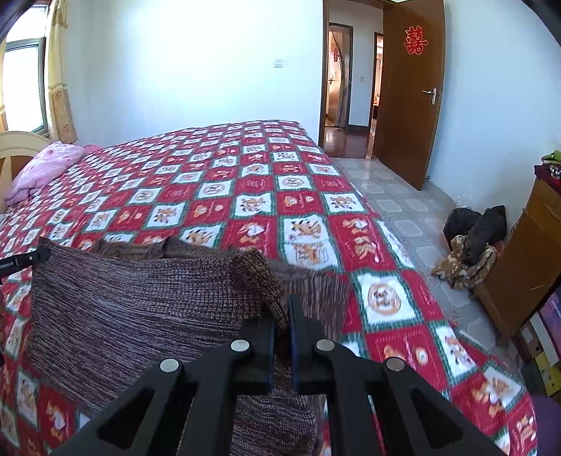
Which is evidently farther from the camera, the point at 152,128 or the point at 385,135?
the point at 385,135

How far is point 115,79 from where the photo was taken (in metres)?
1.48

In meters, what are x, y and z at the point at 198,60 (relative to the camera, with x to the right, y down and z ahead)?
(-0.761, -1.592, 1.629)

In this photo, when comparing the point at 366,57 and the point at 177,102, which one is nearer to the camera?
the point at 177,102

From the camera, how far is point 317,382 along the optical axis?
0.06m

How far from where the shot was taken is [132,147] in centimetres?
103.4

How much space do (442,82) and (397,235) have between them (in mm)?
1417

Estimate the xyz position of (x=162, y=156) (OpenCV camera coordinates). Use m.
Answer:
(-0.471, -0.292, 0.797)

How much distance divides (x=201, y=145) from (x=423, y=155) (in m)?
1.90

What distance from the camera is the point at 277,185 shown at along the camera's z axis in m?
0.53

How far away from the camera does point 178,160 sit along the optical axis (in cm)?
74.3

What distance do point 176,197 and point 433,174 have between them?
7.038ft

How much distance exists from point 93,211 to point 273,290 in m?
0.63

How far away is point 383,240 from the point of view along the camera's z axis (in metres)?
0.37

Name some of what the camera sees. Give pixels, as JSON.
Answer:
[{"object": "pink pillow", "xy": [49, 167]}]

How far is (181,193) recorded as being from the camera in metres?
0.52

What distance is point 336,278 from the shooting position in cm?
26.5

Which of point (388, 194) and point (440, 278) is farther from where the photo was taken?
point (388, 194)
